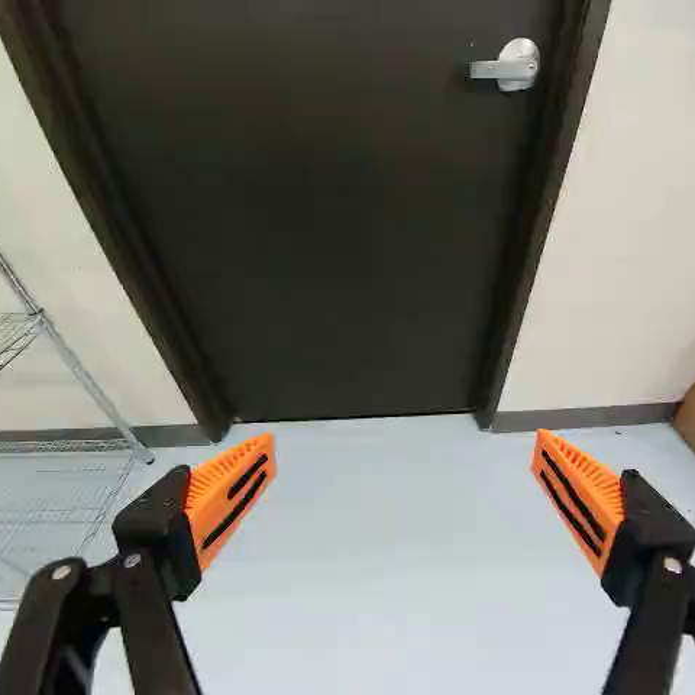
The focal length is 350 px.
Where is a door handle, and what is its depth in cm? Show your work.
Location: (508, 65)
Edge pixels: (469, 65), (539, 65)
Span in pixels = 539 - 469 = 70 px
Real span ≈ 13.1 cm
Depth = focal length × real span / span in pixels = 350 × 13.1 / 70 = 65.5 cm
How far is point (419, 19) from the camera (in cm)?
62.0
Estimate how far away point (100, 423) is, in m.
1.16
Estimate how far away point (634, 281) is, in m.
0.91
